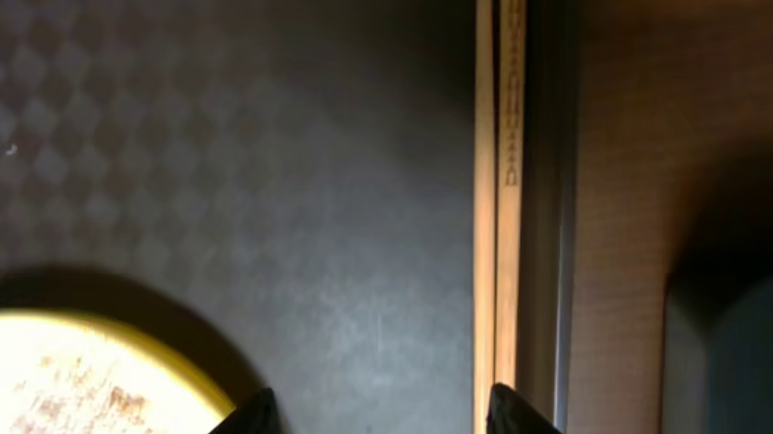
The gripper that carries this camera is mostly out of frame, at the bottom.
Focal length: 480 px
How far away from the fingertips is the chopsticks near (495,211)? About 9 cm.
